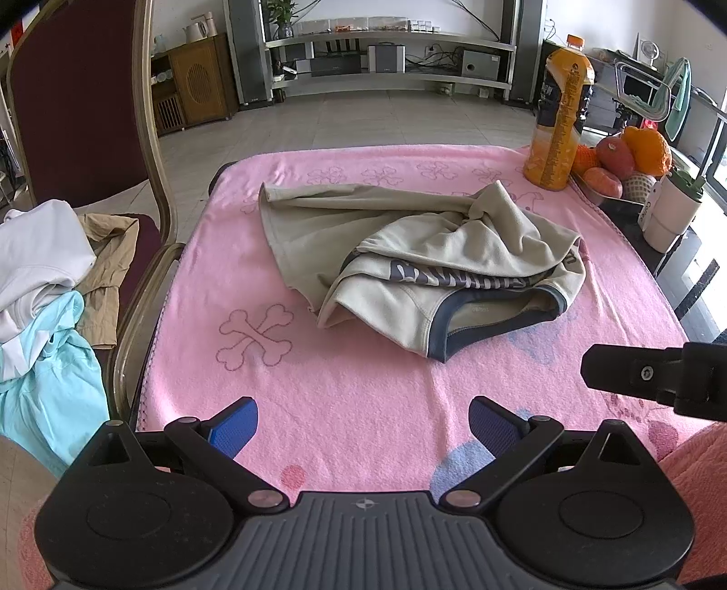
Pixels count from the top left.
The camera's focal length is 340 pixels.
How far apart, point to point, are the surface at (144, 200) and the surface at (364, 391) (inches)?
approximately 60.3 inches

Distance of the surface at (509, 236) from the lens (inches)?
approximately 14.6 inches

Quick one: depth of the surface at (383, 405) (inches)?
approximately 11.3 inches

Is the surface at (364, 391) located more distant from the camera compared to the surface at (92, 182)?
no

